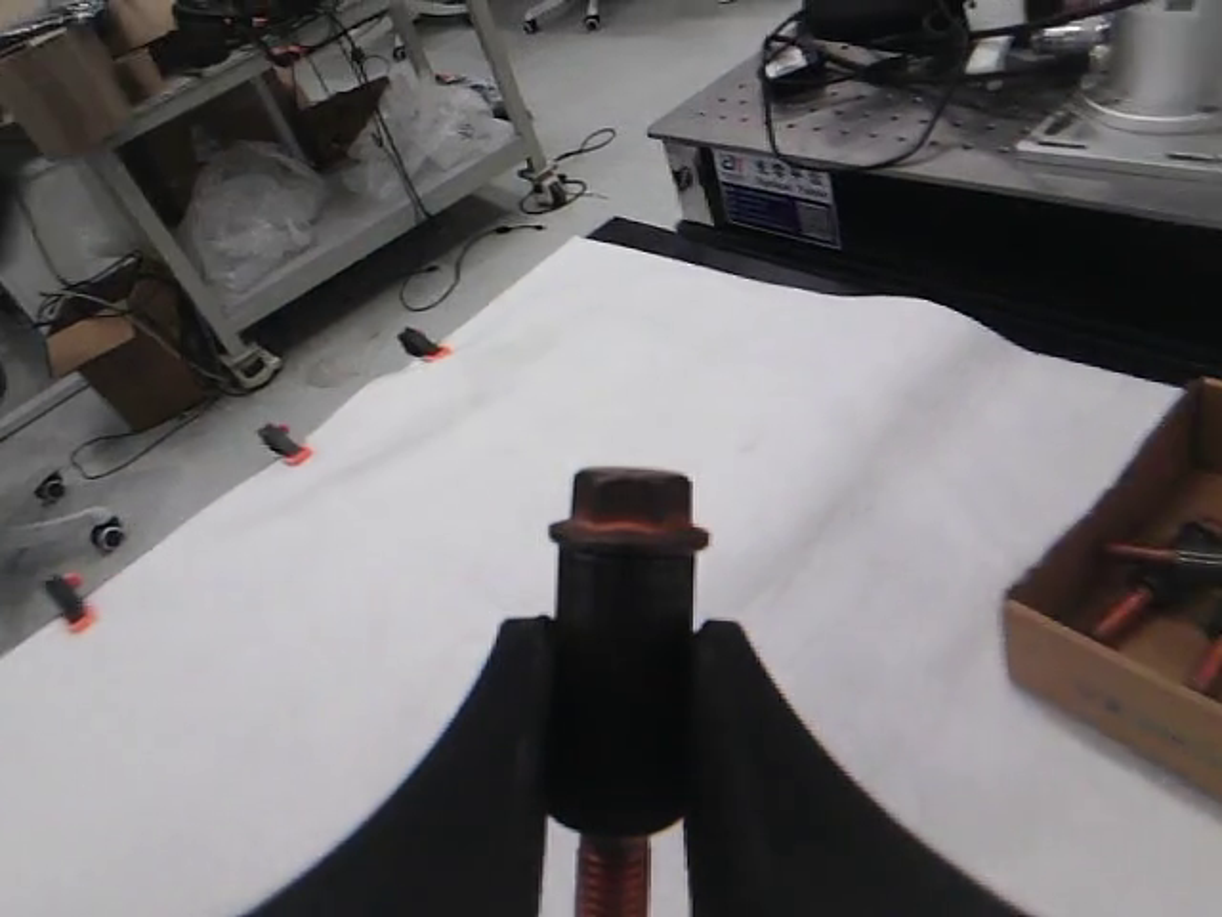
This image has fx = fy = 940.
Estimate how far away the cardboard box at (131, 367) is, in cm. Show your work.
Real size: about 37.0 cm
Edges: (95, 286), (157, 423)
Size in the image = sqrt((157 - 95)^2 + (423 - 286)^2) = 150 px
Distance = focal length * real size / size in the image = 940 * 37.0 / 150 = 231.9 cm
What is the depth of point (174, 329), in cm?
236.3
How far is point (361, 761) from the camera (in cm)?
46.0
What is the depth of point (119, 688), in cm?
55.9
